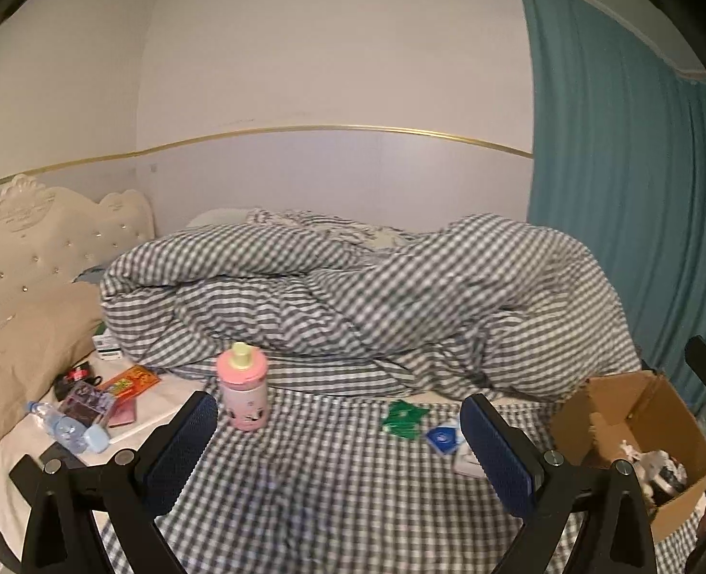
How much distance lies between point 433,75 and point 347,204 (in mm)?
734

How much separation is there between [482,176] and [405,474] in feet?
4.034

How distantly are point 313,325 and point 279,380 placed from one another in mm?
132

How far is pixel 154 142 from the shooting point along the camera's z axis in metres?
1.217

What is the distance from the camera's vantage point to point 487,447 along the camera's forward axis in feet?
0.280

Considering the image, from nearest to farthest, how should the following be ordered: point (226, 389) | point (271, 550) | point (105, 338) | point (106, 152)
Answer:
point (271, 550) → point (226, 389) → point (105, 338) → point (106, 152)

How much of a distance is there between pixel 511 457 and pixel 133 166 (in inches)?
74.85

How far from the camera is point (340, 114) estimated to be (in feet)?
3.755

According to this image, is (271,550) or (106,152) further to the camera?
(106,152)

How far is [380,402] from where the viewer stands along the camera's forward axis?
52.9cm

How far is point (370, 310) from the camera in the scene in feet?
1.585

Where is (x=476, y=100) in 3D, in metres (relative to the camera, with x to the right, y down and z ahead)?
(0.558, -0.841, 1.049)

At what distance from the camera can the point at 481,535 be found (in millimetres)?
270

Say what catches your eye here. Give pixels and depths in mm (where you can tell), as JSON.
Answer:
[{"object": "pink bottle", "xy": [242, 388], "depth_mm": 404}, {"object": "bunched duvet", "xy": [350, 294], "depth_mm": 489}, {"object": "green packet", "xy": [402, 417], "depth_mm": 484}, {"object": "pillow", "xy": [23, 361]}, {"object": "cardboard box", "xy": [638, 429]}]

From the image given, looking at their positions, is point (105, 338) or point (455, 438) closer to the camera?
point (455, 438)

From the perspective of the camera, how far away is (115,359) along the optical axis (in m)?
0.555

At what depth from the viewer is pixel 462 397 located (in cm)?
52.7

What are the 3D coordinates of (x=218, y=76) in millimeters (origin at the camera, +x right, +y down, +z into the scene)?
(-636, -1063, 1081)
